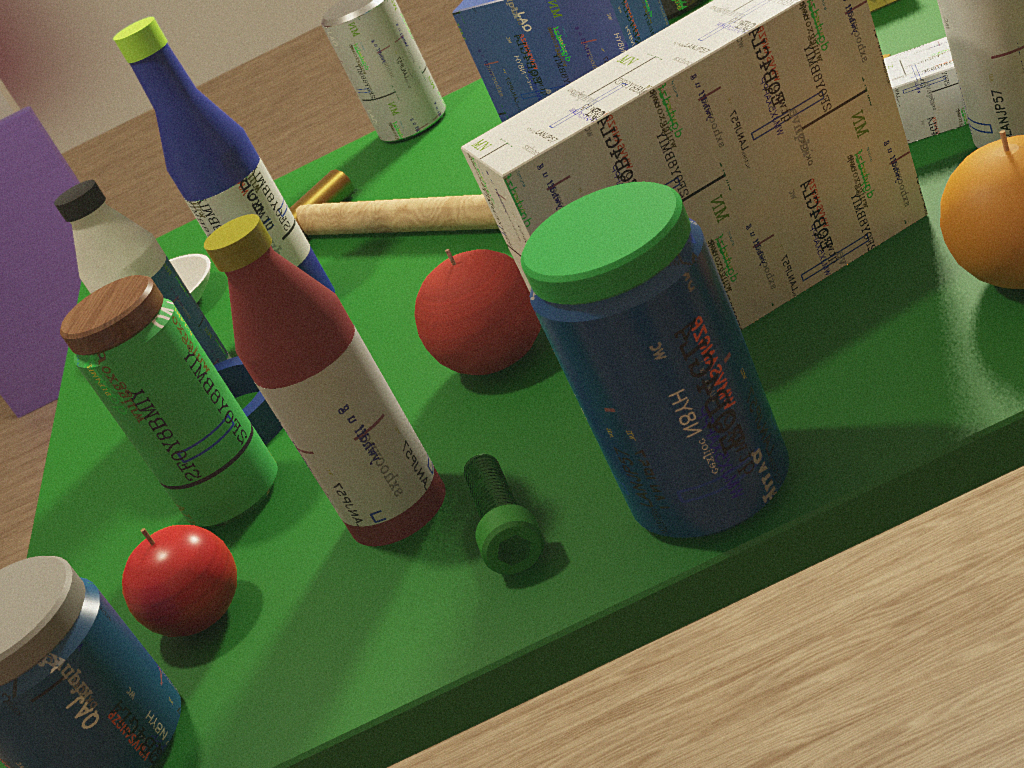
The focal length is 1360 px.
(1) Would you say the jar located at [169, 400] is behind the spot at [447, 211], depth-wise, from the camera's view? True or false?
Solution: false
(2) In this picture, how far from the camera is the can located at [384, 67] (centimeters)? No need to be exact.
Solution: 116 cm
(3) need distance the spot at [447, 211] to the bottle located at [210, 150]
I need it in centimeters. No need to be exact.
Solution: 18 cm
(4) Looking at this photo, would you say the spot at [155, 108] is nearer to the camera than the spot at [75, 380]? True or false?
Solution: true
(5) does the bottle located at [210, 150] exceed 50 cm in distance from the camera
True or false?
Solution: true
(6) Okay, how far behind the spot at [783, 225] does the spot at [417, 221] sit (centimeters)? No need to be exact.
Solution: 28 cm
